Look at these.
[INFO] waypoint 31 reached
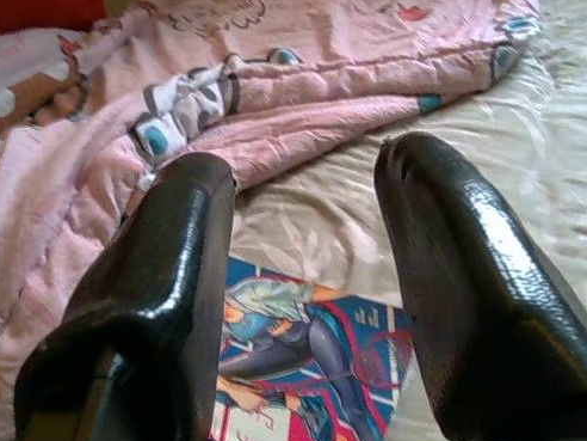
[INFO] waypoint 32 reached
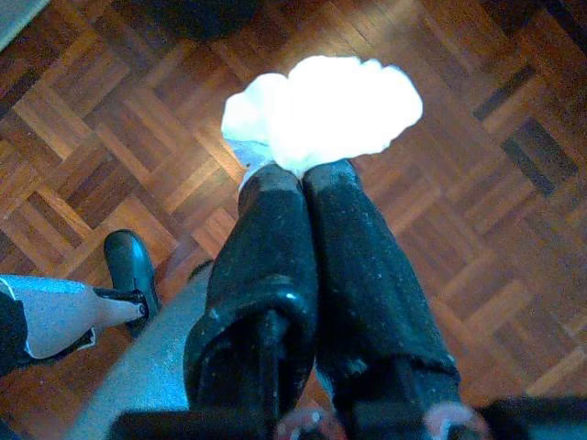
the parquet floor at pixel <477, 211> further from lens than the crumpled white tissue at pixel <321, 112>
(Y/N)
Y
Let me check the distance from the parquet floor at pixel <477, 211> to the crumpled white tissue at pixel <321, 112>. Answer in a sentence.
That's roughly 26.4 in.
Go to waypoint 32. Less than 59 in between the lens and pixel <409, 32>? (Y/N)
Y
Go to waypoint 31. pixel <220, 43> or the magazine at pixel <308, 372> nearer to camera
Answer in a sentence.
The magazine at pixel <308, 372> is closer to the camera.
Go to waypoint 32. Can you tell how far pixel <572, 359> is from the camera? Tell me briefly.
About 26.6 in.
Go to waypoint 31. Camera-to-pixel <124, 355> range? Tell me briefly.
2.6 in or so.
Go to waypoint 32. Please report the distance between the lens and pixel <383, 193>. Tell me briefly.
26.3 in, roughly.
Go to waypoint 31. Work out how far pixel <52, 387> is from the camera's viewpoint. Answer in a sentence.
The camera is 2.5 in from pixel <52, 387>.
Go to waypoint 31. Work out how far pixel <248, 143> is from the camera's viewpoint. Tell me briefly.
Somewhere near 21.2 in.
